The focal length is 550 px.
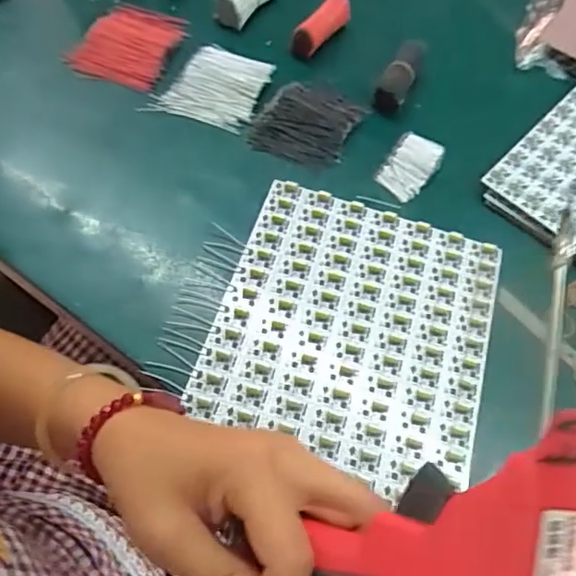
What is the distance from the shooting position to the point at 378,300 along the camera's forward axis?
52.1 cm

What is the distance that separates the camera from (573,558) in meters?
0.14

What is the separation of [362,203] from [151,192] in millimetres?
217

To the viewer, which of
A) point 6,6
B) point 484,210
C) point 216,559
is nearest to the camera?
point 216,559

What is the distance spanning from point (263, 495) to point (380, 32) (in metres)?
0.67

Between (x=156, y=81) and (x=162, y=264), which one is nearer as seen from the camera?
(x=162, y=264)

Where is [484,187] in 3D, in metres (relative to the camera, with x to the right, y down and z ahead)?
(0.209, -0.105, 0.597)

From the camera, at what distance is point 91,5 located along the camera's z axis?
2.263 feet

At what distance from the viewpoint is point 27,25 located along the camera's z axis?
26.16 inches

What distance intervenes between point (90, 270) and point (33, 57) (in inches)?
11.75

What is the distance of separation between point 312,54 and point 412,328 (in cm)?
37.0

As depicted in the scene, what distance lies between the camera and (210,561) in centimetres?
20.1

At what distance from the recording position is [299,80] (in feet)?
2.16

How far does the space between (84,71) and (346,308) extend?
1.301ft

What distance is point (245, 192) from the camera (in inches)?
22.45

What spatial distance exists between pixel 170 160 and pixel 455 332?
34.0cm

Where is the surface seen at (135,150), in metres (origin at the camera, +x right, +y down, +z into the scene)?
(-0.161, -0.142, 0.606)

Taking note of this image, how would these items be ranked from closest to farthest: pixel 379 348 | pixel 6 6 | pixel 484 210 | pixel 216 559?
pixel 216 559 → pixel 379 348 → pixel 484 210 → pixel 6 6

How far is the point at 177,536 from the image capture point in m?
0.20

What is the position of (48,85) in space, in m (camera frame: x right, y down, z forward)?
(-0.261, -0.218, 0.634)

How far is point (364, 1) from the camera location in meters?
0.76

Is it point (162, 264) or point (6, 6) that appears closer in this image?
point (162, 264)

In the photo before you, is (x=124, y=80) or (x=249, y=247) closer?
(x=249, y=247)
